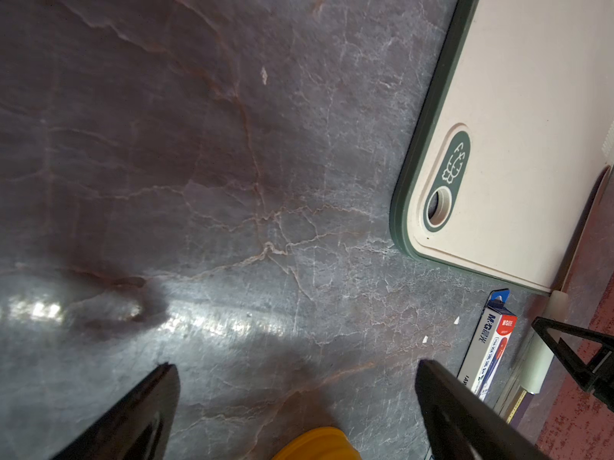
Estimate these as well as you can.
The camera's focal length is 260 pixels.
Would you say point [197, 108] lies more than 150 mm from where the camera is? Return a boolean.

False

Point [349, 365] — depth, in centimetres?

Roughly 18.5 cm from the viewpoint.

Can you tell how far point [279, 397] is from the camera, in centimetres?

Roughly 15.7 cm.

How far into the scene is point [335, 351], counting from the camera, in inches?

About 6.8 in from the camera.

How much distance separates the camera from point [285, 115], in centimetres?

Roughly 11.7 cm.

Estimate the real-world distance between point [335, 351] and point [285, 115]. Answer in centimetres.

It comes to 14.0 cm.

